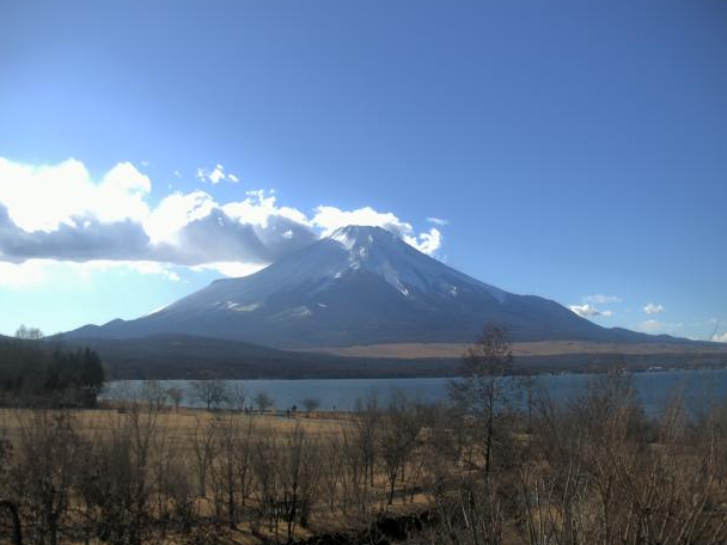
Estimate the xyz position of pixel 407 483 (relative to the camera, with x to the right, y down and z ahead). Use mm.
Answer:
(1878, 9089, 28276)

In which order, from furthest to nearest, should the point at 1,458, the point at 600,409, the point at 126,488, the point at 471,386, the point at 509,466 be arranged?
the point at 471,386 → the point at 509,466 → the point at 126,488 → the point at 1,458 → the point at 600,409

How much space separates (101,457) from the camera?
1686 centimetres

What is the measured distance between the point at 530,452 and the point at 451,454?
9.27 meters

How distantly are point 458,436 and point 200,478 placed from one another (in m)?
13.4

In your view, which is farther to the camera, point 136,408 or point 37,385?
point 37,385

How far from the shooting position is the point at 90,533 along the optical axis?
51.0ft

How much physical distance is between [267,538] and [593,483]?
1554cm

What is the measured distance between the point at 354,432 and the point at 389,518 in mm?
7569

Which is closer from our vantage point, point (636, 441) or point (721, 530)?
point (721, 530)

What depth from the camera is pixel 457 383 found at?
28.6 m

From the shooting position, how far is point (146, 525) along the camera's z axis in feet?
53.1

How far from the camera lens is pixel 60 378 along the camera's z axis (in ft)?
189

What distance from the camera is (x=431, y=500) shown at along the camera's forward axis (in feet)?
61.6

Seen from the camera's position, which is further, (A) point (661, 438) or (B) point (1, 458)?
(B) point (1, 458)

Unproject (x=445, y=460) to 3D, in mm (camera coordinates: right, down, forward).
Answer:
(3105, 7148, 24930)

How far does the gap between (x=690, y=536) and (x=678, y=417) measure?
1552mm

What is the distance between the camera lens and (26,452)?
14057mm

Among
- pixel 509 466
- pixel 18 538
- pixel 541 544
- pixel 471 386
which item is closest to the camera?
pixel 541 544

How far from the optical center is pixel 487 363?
27.3m

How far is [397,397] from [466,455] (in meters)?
10.5

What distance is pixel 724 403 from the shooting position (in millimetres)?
11338

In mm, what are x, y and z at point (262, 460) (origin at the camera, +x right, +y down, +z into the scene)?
(-3161, 5898, 20528)
